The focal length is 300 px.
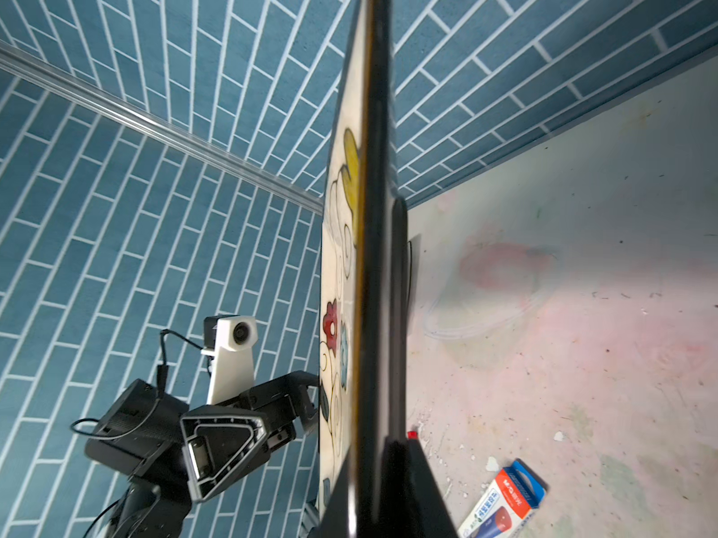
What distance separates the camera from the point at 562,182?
42.0 cm

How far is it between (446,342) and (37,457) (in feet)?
2.480

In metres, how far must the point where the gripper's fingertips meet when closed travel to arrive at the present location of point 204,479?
0.202

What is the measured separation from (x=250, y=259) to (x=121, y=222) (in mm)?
263

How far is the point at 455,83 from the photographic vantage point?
0.456m

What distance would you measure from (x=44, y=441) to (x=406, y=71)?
864 mm

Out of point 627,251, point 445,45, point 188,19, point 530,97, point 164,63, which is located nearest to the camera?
point 627,251

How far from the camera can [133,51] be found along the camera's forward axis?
56.5cm

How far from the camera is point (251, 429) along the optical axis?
9.14 inches

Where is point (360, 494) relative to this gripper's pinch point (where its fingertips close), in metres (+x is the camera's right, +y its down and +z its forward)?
(-0.006, -0.016, -0.039)

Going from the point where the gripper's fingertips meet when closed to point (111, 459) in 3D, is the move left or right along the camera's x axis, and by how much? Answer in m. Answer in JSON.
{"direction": "left", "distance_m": 0.233}

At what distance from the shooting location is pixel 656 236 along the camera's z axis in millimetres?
304

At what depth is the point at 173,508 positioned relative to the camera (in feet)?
0.985

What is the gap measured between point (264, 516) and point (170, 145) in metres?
0.852

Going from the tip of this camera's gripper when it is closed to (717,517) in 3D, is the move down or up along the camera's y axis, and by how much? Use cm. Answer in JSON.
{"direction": "down", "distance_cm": 13.1}

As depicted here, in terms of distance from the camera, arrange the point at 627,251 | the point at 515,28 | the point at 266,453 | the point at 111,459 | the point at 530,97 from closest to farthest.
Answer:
the point at 266,453, the point at 111,459, the point at 627,251, the point at 515,28, the point at 530,97

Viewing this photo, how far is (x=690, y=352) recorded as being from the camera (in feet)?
0.837

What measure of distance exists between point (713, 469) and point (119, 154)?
1.014 meters

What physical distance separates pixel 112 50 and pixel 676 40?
834 millimetres

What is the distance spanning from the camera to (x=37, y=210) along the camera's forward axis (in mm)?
628

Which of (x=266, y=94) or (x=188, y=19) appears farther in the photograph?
(x=266, y=94)

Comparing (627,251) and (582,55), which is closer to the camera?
(627,251)

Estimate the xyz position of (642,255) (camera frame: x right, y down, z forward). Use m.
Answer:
(0.312, -0.014, 0.311)

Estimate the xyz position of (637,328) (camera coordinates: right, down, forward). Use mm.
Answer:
(293, 58, 294)

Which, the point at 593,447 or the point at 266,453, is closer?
the point at 266,453

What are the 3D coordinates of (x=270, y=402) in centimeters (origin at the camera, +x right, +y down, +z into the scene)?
(-8.6, 12.6, 30.4)

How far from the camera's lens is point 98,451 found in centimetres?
28.5
